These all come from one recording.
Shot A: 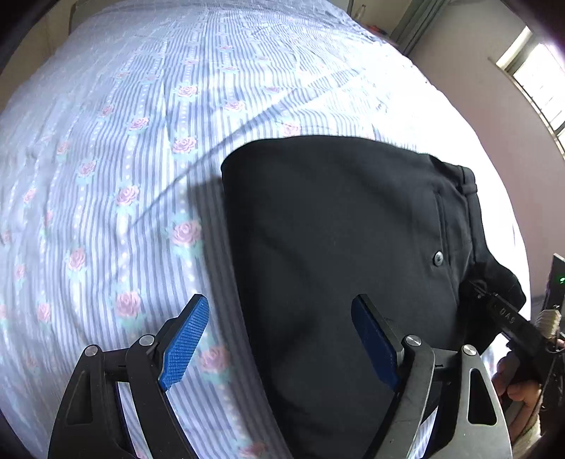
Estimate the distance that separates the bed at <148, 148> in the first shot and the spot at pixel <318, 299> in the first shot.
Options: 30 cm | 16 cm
16 cm
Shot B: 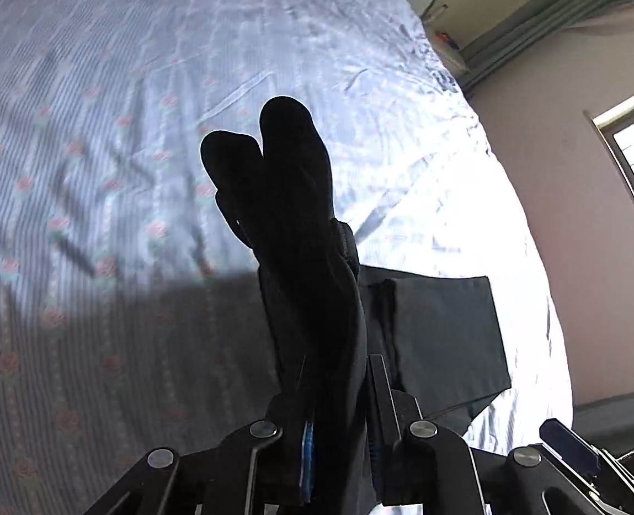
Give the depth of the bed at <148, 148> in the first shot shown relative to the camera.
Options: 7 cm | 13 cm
13 cm
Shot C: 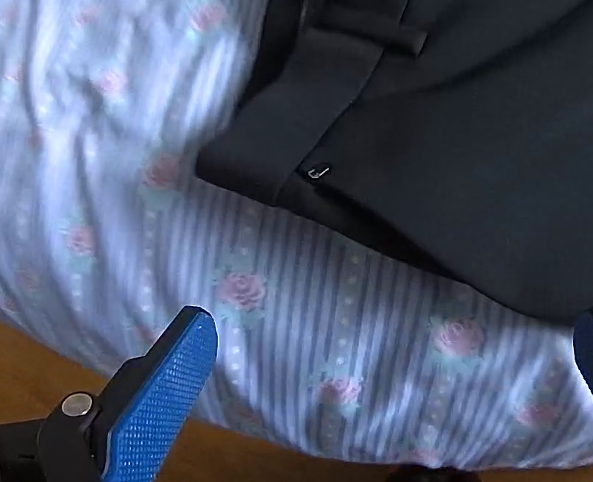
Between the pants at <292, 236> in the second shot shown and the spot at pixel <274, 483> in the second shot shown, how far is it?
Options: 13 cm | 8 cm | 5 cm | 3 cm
8 cm
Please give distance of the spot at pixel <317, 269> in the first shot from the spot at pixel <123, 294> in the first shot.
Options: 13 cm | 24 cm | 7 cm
13 cm
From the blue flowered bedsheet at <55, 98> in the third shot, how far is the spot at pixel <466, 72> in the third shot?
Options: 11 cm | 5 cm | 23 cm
23 cm
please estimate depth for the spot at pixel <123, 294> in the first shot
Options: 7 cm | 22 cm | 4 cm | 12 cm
12 cm
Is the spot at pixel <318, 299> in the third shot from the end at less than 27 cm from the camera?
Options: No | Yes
Yes
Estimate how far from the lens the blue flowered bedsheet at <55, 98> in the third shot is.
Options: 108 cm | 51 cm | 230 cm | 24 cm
24 cm
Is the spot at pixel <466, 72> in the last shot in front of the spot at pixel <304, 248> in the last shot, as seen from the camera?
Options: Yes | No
Yes
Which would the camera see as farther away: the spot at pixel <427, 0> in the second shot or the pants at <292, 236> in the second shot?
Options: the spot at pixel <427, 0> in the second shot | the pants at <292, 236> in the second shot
the spot at pixel <427, 0> in the second shot
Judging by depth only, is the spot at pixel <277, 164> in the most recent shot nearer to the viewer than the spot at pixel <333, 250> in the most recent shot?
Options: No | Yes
Yes
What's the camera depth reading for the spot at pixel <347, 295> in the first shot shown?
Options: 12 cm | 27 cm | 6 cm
12 cm
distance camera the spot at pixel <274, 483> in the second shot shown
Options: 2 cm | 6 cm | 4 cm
6 cm
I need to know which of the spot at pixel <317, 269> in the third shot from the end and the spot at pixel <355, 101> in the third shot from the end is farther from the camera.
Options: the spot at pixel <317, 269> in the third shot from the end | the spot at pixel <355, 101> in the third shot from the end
the spot at pixel <355, 101> in the third shot from the end
